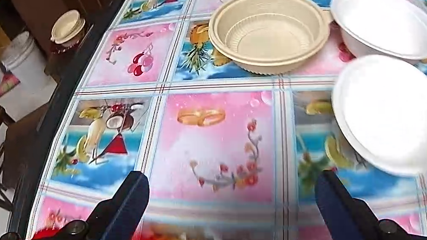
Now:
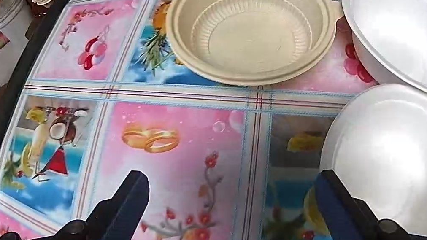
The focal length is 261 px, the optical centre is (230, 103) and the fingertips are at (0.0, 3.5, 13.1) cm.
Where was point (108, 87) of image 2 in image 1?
[160, 86]
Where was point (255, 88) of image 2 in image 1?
[277, 75]
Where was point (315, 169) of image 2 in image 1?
[329, 124]
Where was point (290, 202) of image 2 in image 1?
[314, 147]
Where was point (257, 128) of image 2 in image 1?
[283, 101]
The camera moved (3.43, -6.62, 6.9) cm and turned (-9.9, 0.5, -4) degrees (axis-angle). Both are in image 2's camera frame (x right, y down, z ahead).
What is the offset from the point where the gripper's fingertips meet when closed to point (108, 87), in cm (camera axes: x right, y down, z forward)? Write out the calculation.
In image 1: (160, 86)
Lens distortion: large, but it mostly cancels out here
Corrected for the turn = (160, 86) rotated by (9.9, -0.5, 4) degrees = (159, 35)
Parallax in y = 35 - 87 = -52 px
Pixels from centre = 35 - 103 = -68 px
Depth = (focal length * move down - pixels from centre * move ahead) / parallax = (261 * (-6.62) - (-68) * 6.9) / (-52) = (-1727.82 - (-469.2)) / (-52) = -1258.62 / (-52) = 24.2 cm
Right of the camera ~ -12.3 cm
Down from the camera ~ -1.6 cm
Offset = (right, down, depth) - fingertips = (-12.3, -1.6, 24.2) - (0.0, 3.5, 13.1) = (-12.3, -5.1, 11.1) cm
Between the fingers? no
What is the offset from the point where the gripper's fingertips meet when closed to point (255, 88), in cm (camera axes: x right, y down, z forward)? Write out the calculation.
In image 1: (277, 75)
Lens distortion: small
Corrected for the turn = (277, 75) rotated by (9.9, -0.5, 4) degrees = (280, 32)
Parallax in y = 32 - 88 = -56 px
Pixels from centre = 32 - 103 = -71 px
Depth = (focal length * move down - pixels from centre * move ahead) / parallax = (261 * (-6.62) - (-71) * 6.9) / (-56) = (-1727.82 - (-489.9)) / (-56) = -1237.92 / (-56) = 22.1 cm
Right of the camera = (x - centre x) * depth / focal length = (255 - 230) * 22.1 / 261 = 2.1 cm
Down from the camera = (y - centre y) * depth / focal length = (88 - 103) * 22.1 / 261 = -1.3 cm
Offset = (right, down, depth) - fingertips = (2.1, -1.3, 22.1) - (0.0, 3.5, 13.1) = (2.1, -4.8, 9.0) cm
Between the fingers? no
